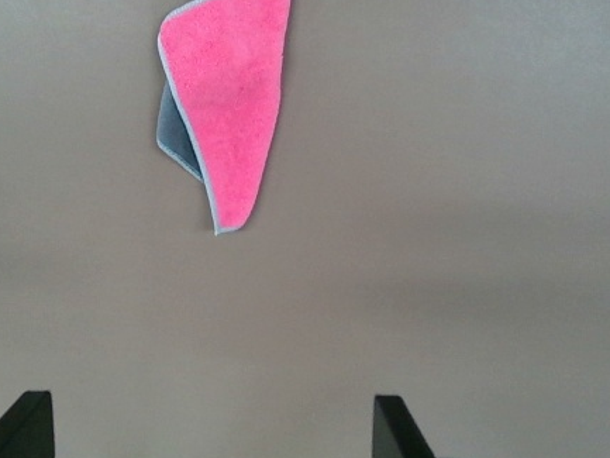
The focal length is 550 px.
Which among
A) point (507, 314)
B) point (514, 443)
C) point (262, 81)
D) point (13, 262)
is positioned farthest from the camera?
point (514, 443)

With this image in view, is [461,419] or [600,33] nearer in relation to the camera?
[600,33]

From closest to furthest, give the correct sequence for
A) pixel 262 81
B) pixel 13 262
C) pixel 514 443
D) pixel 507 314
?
1. pixel 262 81
2. pixel 13 262
3. pixel 507 314
4. pixel 514 443

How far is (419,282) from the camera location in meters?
0.62

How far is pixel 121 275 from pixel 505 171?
0.43 m

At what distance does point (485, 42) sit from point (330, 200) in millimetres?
221

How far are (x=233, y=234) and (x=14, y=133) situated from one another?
0.839 feet

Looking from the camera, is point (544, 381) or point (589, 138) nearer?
point (589, 138)

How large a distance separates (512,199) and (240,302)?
31.6cm

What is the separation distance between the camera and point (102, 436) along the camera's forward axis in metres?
0.66

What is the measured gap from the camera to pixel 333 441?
2.218 feet

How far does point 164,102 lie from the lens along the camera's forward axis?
1.794ft

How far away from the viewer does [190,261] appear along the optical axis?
0.60m

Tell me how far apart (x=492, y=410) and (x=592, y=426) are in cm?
12.4

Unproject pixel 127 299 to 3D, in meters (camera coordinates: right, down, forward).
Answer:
(-0.202, 0.080, 0.606)

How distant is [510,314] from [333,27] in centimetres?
37.5

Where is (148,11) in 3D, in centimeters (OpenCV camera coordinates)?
(-15.6, -21.7, 52.3)

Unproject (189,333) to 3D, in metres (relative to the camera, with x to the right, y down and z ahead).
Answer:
(-0.134, 0.120, 0.623)

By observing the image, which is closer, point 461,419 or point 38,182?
point 38,182

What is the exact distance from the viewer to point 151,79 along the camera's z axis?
1.777ft

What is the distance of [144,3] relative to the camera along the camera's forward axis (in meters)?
0.52

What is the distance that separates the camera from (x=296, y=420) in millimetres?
665

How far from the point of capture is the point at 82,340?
617 millimetres
